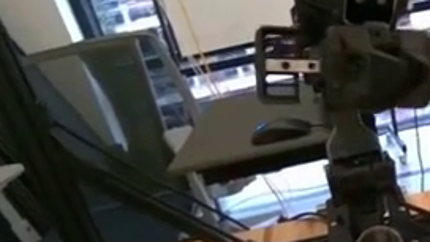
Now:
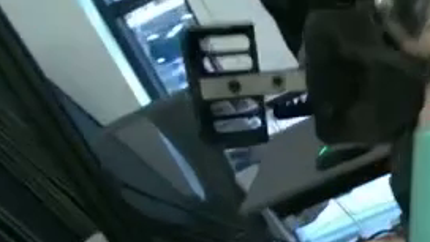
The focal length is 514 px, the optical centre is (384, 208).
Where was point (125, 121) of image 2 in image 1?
[52, 54]
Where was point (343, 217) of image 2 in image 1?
[268, 194]
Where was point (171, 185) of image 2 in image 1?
[91, 129]
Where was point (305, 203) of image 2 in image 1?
[233, 173]
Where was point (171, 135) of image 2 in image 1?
[101, 78]
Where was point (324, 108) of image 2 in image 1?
moved
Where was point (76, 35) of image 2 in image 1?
out of view
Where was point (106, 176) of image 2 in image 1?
[40, 111]
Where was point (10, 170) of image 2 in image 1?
out of view
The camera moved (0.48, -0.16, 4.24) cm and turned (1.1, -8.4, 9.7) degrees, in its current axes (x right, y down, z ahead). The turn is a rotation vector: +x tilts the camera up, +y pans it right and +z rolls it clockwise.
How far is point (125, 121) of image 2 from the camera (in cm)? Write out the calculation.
In image 1: (52, 54)
Lens distortion: too large to triangulate
Depth ≈ 188.3 cm
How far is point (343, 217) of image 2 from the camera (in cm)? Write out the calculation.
In image 1: (268, 194)
Lens distortion: small
Without the rotation = (268, 194) rotated by (-1.1, 8.4, -9.7) degrees = (345, 217)
Shift in x = 345 - 343 = 2 px, too small to triangulate
Depth ≈ 266.6 cm
